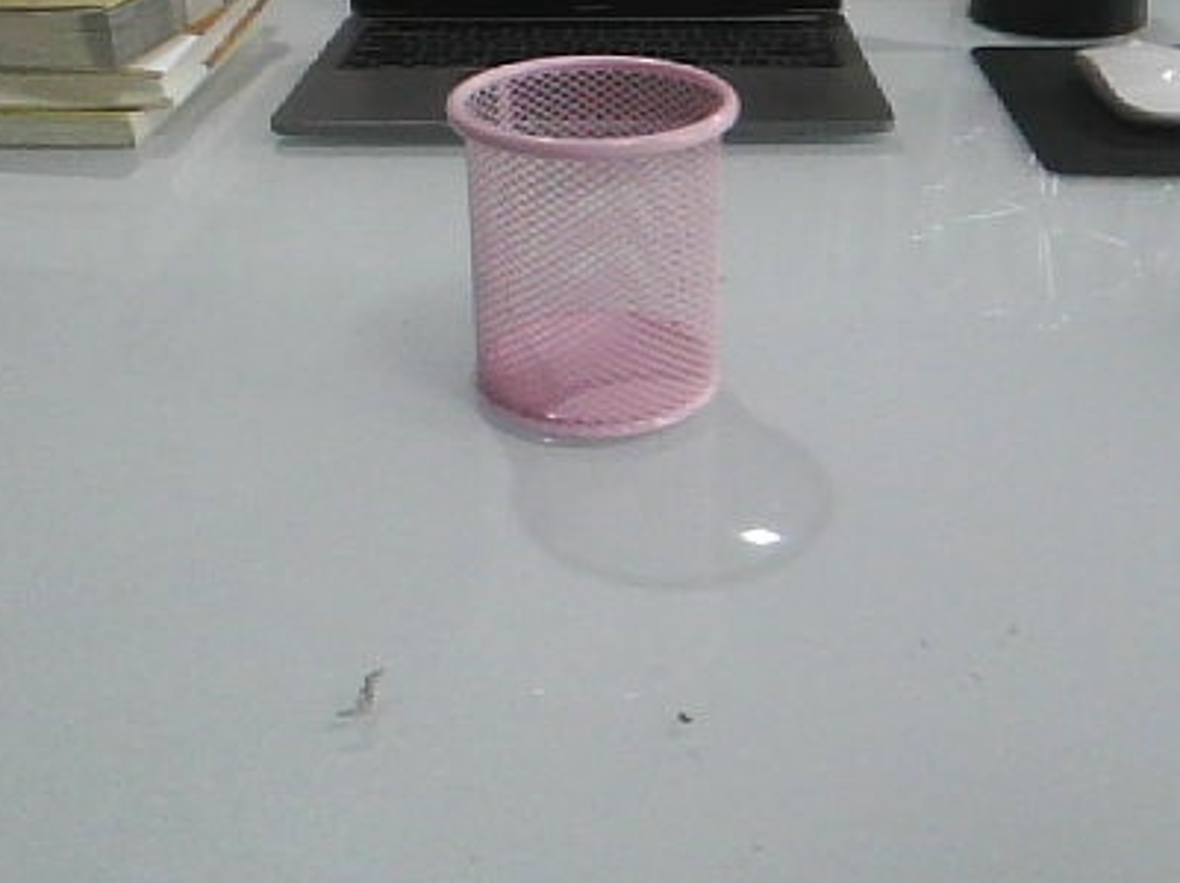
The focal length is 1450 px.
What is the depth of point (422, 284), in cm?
56.4
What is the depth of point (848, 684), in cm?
35.2
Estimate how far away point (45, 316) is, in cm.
53.7
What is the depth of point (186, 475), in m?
0.438
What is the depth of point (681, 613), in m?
0.377
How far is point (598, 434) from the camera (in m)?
0.447
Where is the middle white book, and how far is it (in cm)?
(163, 75), 70.6 cm
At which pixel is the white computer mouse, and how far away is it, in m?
(1137, 77), 0.706 m
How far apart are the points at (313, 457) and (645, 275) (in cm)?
11.8
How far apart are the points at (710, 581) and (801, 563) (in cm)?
2.7
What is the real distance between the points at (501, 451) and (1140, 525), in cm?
19.0
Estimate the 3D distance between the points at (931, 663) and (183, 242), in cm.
37.0
